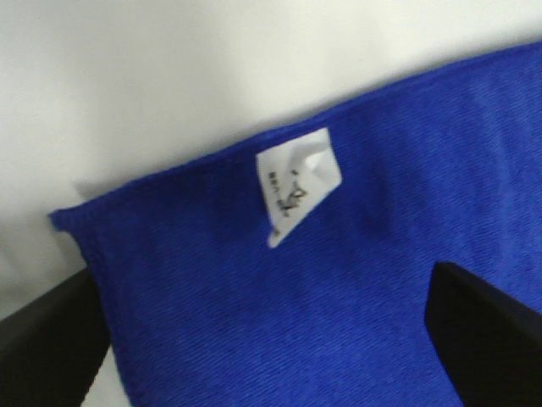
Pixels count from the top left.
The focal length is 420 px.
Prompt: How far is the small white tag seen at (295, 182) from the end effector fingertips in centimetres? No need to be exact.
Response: 3 cm

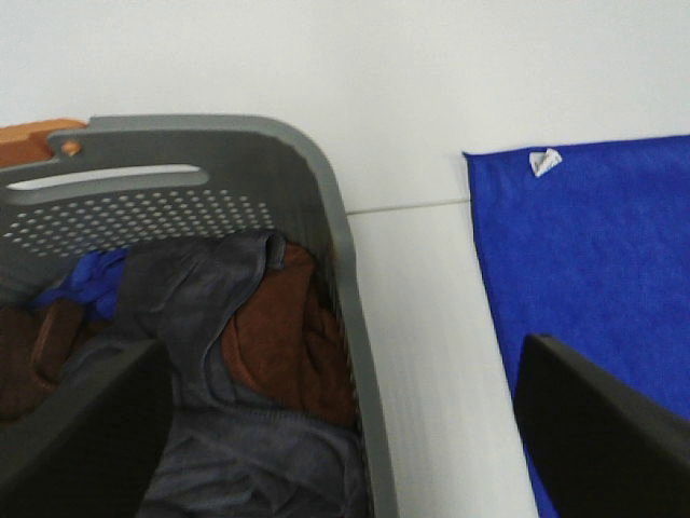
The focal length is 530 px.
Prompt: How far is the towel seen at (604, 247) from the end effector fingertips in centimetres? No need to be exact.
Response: 38 cm

